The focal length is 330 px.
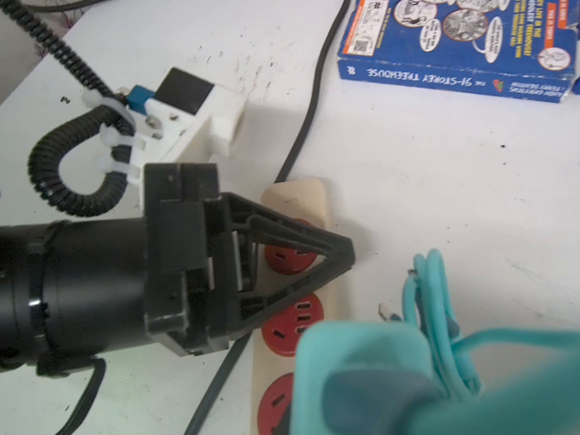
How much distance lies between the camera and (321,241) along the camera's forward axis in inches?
7.59

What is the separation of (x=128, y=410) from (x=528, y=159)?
0.324 metres

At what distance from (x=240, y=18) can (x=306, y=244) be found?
325 mm

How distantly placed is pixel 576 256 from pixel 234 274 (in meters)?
0.214

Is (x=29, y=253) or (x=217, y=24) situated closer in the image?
(x=29, y=253)

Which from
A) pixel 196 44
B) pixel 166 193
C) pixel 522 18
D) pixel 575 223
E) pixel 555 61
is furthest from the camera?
pixel 196 44

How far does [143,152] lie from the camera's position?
0.625 feet

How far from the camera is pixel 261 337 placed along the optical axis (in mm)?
196

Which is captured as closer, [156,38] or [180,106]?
[180,106]

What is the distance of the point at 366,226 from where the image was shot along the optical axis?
0.241 m

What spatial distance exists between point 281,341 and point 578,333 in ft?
0.578

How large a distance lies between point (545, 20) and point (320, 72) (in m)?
0.201

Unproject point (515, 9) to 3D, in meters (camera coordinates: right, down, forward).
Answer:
(0.199, -0.172, 0.262)

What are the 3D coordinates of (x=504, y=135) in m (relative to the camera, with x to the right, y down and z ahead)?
(0.175, -0.062, 0.243)

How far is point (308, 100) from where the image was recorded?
12.59 inches

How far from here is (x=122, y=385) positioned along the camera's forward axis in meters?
0.240

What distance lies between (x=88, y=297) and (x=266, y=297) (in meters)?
0.071

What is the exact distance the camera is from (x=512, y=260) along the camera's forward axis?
0.198 meters

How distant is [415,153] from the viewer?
0.259 meters

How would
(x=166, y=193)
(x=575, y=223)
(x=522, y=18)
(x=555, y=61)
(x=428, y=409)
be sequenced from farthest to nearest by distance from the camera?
1. (x=522, y=18)
2. (x=555, y=61)
3. (x=575, y=223)
4. (x=166, y=193)
5. (x=428, y=409)

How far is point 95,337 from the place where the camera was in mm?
157

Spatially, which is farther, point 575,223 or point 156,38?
point 156,38

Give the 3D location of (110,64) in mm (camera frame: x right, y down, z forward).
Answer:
(-197, -162, 424)
